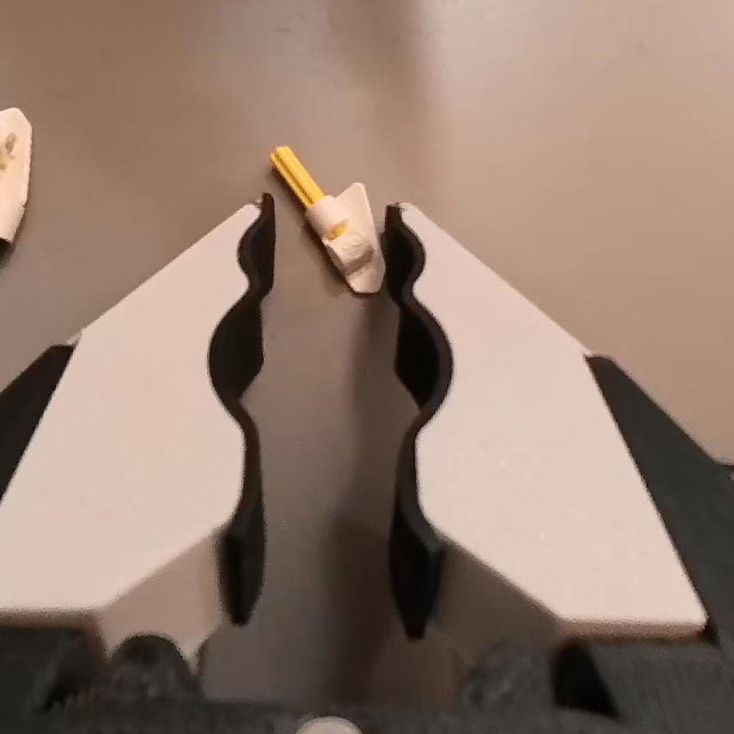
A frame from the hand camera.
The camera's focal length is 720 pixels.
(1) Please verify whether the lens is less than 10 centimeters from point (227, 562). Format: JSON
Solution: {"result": true}
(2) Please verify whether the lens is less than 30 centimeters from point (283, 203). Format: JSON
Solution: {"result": true}
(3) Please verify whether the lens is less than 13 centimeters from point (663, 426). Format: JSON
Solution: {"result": true}
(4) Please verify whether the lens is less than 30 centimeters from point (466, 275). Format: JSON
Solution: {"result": true}
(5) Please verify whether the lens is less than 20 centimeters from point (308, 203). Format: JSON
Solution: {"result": true}
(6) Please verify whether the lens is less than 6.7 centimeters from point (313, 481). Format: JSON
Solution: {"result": false}
